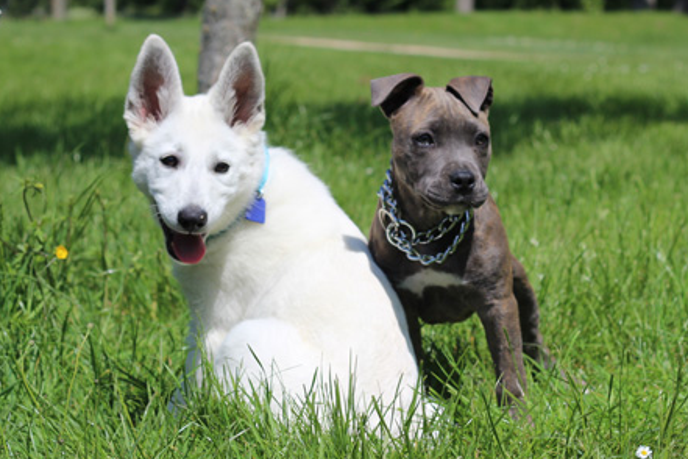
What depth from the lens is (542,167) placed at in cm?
659

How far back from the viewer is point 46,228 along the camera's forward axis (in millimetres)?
4546

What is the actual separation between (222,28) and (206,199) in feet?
13.6

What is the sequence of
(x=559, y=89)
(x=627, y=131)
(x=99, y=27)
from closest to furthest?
(x=627, y=131) < (x=559, y=89) < (x=99, y=27)

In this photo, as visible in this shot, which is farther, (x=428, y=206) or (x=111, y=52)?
(x=111, y=52)

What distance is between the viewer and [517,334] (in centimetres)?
289

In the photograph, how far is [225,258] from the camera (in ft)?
9.62

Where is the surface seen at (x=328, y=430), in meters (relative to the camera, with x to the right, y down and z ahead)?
(-0.05, 0.63, 2.60)

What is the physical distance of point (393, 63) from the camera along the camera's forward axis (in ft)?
57.9

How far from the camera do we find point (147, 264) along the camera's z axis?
431cm

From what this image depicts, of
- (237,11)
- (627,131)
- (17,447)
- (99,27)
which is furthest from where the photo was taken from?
(99,27)

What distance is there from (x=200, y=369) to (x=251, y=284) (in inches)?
14.1

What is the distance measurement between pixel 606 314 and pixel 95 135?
5.74 meters

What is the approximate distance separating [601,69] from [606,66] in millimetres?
1303

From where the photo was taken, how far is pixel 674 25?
3087 centimetres

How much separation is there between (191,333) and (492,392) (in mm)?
1131

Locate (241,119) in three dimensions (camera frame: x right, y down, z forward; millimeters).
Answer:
(-357, -381, 2856)

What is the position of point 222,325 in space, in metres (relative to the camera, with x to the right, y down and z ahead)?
(-0.44, 0.34, 2.97)

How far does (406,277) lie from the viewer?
2935mm

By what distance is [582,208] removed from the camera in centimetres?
542

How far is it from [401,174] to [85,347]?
1.58m

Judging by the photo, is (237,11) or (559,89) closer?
(237,11)

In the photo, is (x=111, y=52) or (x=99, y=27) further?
(x=99, y=27)
